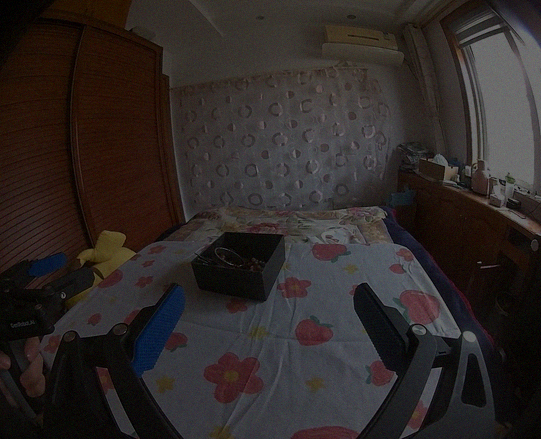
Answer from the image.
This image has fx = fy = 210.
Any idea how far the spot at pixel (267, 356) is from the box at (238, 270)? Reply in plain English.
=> I'd say 129 millimeters.
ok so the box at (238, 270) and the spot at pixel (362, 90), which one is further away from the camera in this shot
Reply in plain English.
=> The spot at pixel (362, 90) is further away.
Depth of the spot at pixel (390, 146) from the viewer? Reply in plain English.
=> The spot at pixel (390, 146) sits about 1802 millimeters away.
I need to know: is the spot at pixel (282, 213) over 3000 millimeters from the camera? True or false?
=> false
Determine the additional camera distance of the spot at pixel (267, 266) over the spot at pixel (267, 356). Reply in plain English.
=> Something like 92 millimeters.
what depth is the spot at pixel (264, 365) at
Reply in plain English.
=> That's 200 millimeters.
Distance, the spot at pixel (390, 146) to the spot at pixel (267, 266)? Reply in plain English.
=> It's about 2169 millimeters.
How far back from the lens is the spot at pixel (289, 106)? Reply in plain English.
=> Roughly 1838 millimeters from the viewpoint.
